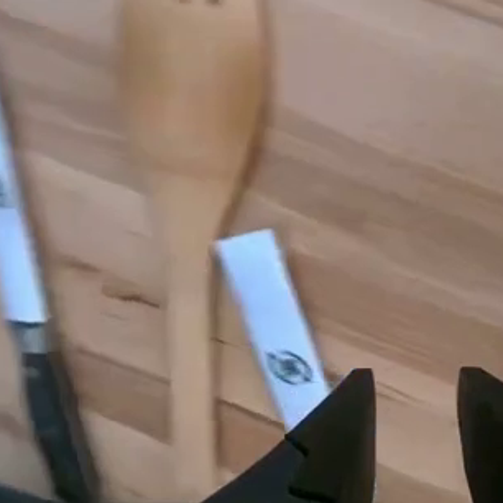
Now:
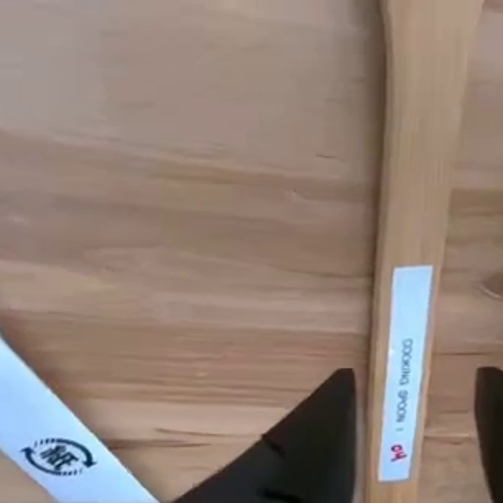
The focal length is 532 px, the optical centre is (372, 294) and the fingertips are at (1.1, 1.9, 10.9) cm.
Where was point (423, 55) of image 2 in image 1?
out of view
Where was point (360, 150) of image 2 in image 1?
out of view
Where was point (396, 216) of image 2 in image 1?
out of view
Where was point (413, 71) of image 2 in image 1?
out of view
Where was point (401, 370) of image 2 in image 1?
out of view
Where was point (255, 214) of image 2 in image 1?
[483, 222]
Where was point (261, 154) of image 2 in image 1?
[501, 177]
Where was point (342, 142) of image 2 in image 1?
out of view
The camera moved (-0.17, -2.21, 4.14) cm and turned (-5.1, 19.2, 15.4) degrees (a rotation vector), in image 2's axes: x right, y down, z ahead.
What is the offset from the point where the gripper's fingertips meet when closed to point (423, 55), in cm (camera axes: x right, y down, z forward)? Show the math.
Match in image 1: out of view, so can't triangulate
Depth by eye: about 13.3 cm
Right of the camera = (x - centre x) * depth / focal length = (423 - 372) * 13.3 / 532 = 1.3 cm
Down from the camera = (y - centre y) * depth / focal length = (55 - 294) * 13.3 / 532 = -6.0 cm
From the fingertips = (right, down, depth) - fingertips = (1.3, -6.0, 13.3) - (1.1, 1.9, 10.9) = (0.2, -7.9, 2.4) cm
Between the fingers? no
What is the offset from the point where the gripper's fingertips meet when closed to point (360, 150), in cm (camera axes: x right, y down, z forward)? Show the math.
Match in image 1: out of view, so can't triangulate
Depth by eye: about 14.9 cm
Right of the camera = (x - centre x) * depth / focal length = (360 - 372) * 14.9 / 532 = -0.3 cm
Down from the camera = (y - centre y) * depth / focal length = (150 - 294) * 14.9 / 532 = -4.0 cm
From the fingertips = (right, down, depth) - fingertips = (-0.3, -4.0, 14.9) - (1.1, 1.9, 10.9) = (-1.4, -5.9, 4.0) cm
Between the fingers? no
